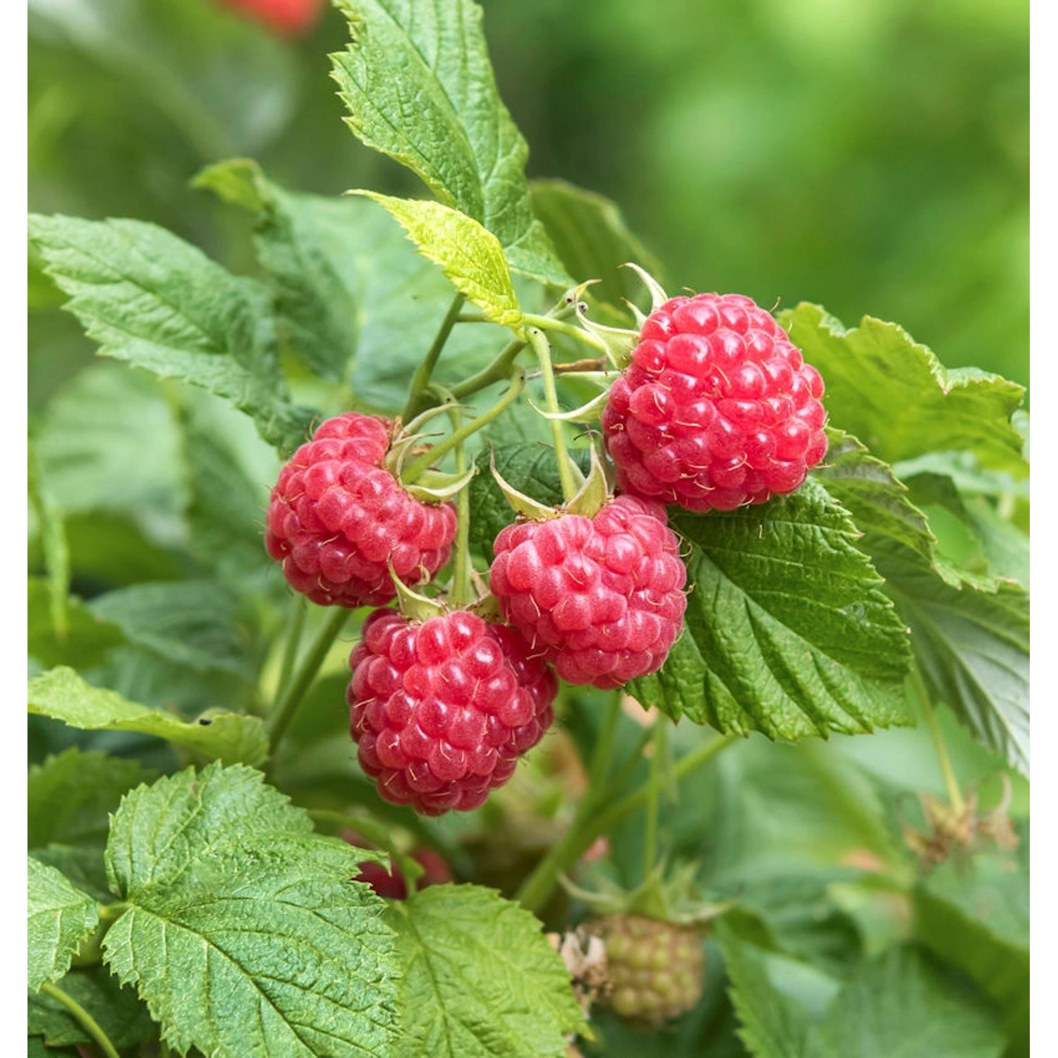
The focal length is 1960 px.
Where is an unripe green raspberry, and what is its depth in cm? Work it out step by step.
Pixel: (649, 967)
Edge pixels: (609, 914), (685, 1013)
Span in pixels = √((685 - 609)² + (1013 - 914)²) = 125 px
Physical span ≈ 1.4 cm
Distance = focal length × physical span / span in pixels = 1960 × 1.4 / 125 = 22.0 cm
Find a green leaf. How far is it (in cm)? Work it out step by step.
Pixel: (945, 609)
Edge pixels: (837, 441), (1028, 768)
Span in pixels = √((1028 - 837)² + (768 - 441)²) = 379 px
Physical span ≈ 4.2 cm
Distance = focal length × physical span / span in pixels = 1960 × 4.2 / 379 = 21.7 cm
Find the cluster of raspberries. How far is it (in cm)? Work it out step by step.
Pixel: (549, 569)
Edge pixels: (350, 692), (799, 362)
Span in pixels = √((799 - 350)² + (692 - 362)²) = 557 px
Physical span ≈ 5.4 cm
Distance = focal length × physical span / span in pixels = 1960 × 5.4 / 557 = 19.0 cm
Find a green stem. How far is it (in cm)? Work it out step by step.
Pixel: (602, 823)
Edge pixels: (518, 893), (736, 734)
Span in pixels = √((736 - 518)² + (893 - 734)²) = 270 px
Physical span ≈ 3.2 cm
Distance = focal length × physical span / span in pixels = 1960 × 3.2 / 270 = 23.2 cm
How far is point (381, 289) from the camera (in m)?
0.25
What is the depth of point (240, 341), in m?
0.22
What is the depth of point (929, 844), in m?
0.24
